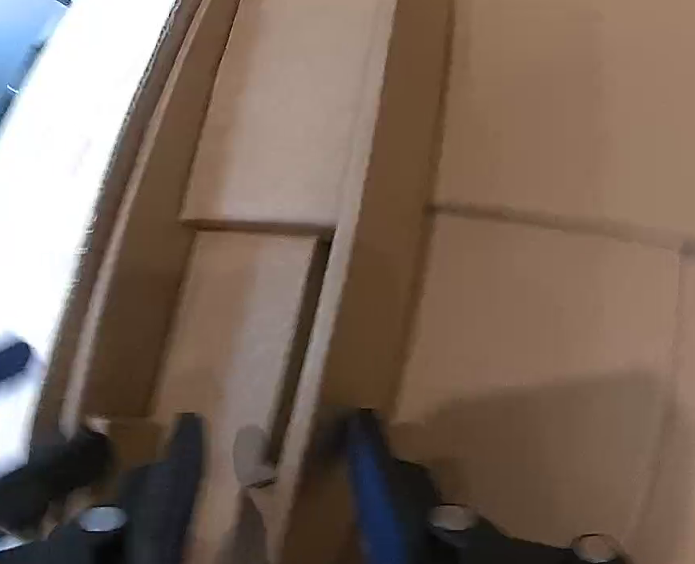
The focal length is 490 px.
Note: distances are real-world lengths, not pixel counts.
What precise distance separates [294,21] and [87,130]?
0.225m

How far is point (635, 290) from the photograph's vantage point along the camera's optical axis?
0.138 meters

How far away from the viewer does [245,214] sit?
6.67 inches

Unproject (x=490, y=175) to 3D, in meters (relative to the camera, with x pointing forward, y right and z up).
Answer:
(0.170, 0.052, 0.038)

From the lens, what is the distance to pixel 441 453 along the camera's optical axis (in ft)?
0.508

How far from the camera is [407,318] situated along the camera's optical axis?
0.168 m

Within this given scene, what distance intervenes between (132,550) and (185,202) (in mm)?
137

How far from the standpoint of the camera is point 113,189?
170mm

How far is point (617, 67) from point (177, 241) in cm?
18.1

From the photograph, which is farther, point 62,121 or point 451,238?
point 62,121

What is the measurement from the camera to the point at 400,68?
148 mm

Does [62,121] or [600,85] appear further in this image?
[62,121]

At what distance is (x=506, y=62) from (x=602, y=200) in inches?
2.65

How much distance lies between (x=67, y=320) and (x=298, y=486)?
0.347 feet

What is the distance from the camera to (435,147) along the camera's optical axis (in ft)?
0.582

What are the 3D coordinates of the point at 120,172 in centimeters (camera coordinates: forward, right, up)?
(17.2, -8.5, 4.3)

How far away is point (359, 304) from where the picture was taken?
13.3 cm

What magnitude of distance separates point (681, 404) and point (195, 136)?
0.198 metres

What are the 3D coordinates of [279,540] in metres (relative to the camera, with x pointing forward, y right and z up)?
(0.115, -0.015, -0.067)

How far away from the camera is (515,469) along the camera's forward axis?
0.143 metres
